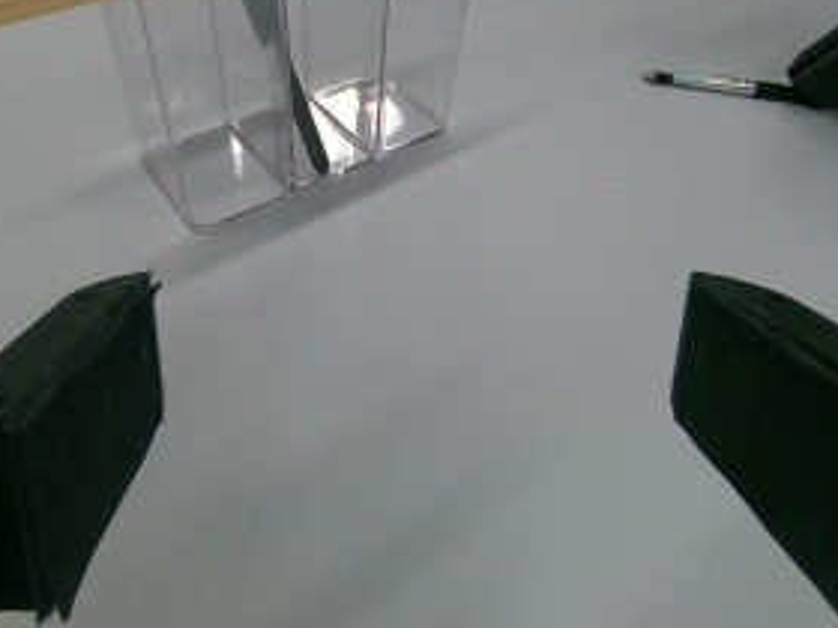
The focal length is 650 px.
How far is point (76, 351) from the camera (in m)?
0.074
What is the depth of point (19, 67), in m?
0.328
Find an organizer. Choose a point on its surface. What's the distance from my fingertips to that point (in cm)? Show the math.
Where the fingertips would meet: pixel (406, 312), depth ≈ 11.4 cm
Organizer: pixel (285, 19), depth ≈ 20.9 cm
Forward = object depth - fingertip depth = 20.9 - 11.4 = 9.5 cm
Right of the fingertips ≈ -3.1 cm
Down from the fingertips ≈ -8.8 cm
Total distance = √(forward² + right² + down²) = √(9.5² + (-3.1)² + (-8.8)²) = 13.3 cm
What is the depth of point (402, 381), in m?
0.208
